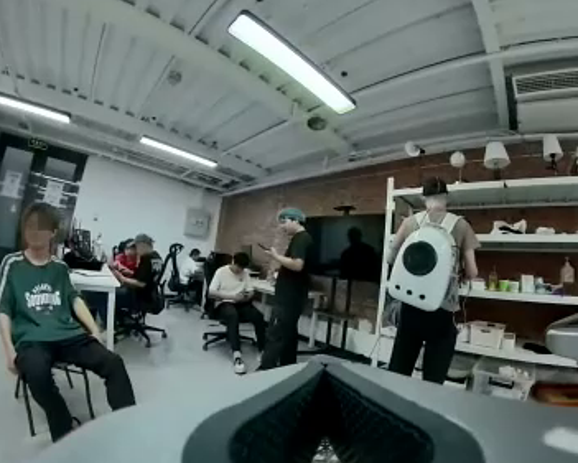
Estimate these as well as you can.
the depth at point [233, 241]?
5.29 m

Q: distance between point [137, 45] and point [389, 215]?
2.92 m

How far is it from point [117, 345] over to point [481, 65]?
4.40 m

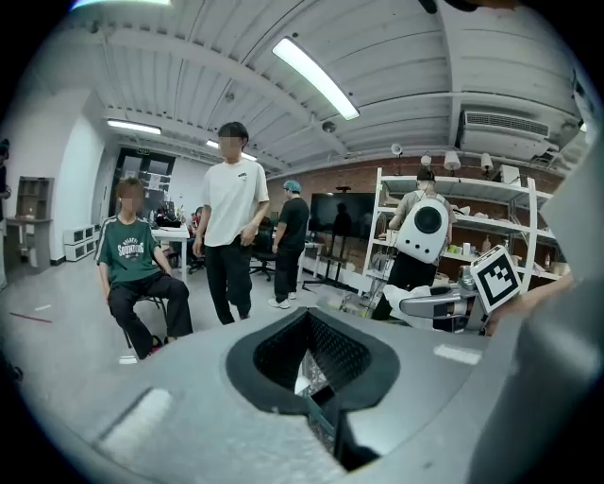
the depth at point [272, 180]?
4.65 m

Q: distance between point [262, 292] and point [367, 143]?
3.31 m

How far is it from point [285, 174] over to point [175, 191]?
3.50 m

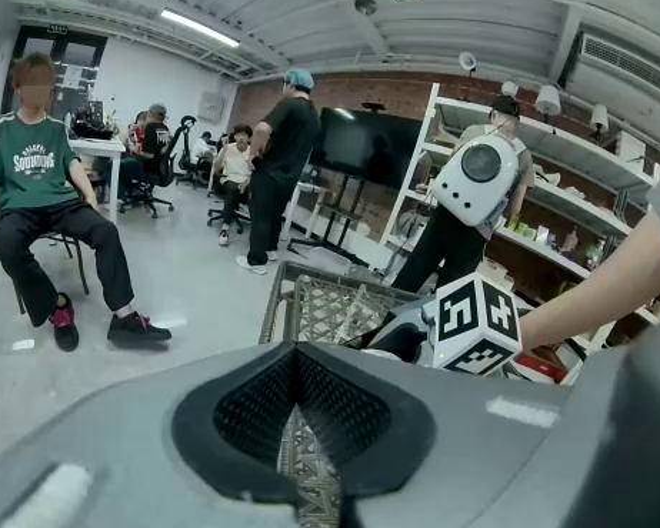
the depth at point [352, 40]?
2.08 m

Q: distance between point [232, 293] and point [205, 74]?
4.85 m

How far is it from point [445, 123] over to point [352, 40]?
1.79 m

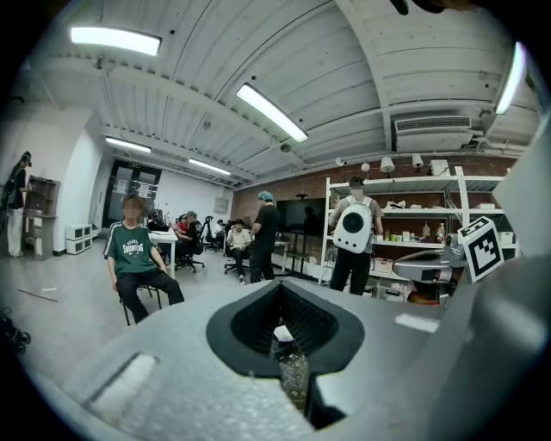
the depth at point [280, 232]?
3.34 m

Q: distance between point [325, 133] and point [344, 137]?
0.40 m

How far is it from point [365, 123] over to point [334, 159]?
1.06 m

